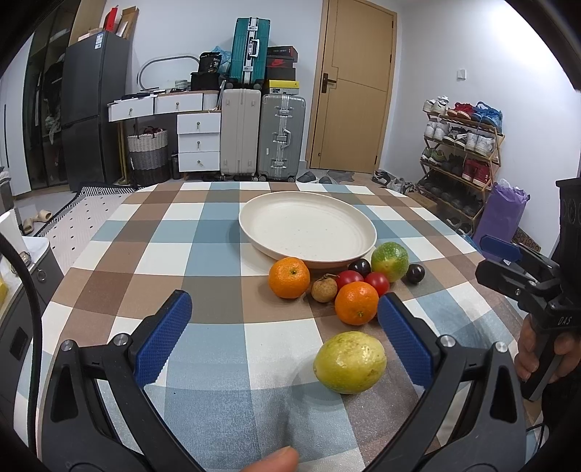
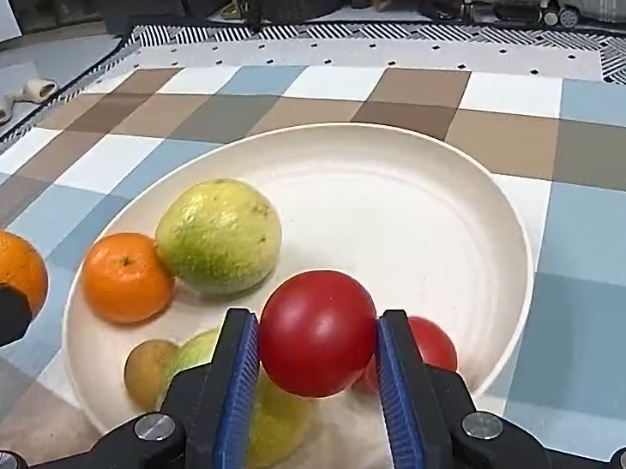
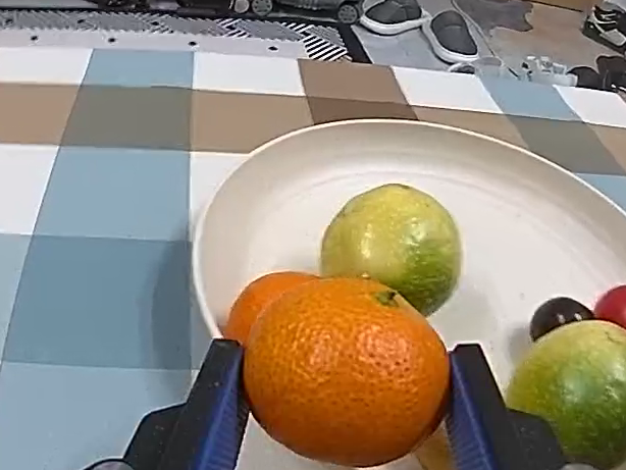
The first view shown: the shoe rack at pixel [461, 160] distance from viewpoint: 121.2cm.
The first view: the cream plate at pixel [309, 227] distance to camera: 34.1cm.
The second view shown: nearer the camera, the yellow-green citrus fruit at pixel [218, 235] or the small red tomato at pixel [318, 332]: The small red tomato.
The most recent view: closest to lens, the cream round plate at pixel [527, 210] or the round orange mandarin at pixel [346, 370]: The round orange mandarin.
